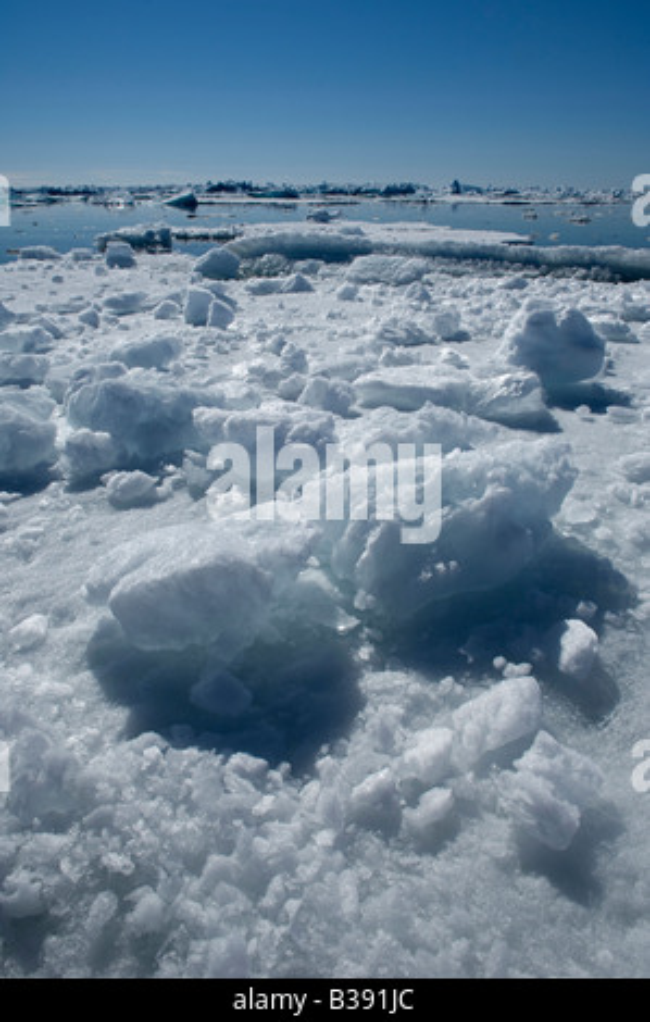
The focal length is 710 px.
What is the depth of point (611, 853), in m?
1.096
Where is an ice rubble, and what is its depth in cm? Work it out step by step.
Pixel: (555, 346)
Edge pixels: (507, 333), (603, 359)
Apparent size = √((603 - 507)² + (359 - 333)²) = 99 px
Physical size ≈ 43.0 cm
Distance = focal length · physical size / apparent size = 710 · 43.0 / 99 = 308.4 cm
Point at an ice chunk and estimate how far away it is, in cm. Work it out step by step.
Pixel: (468, 531)
Edge pixels: (357, 590), (570, 466)
Apparent size = √((570 - 357)² + (590 - 466)²) = 246 px
Physical size ≈ 55.8 cm
Distance = focal length · physical size / apparent size = 710 · 55.8 / 246 = 161.0 cm
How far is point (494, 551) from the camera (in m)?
1.595
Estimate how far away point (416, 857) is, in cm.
109.5
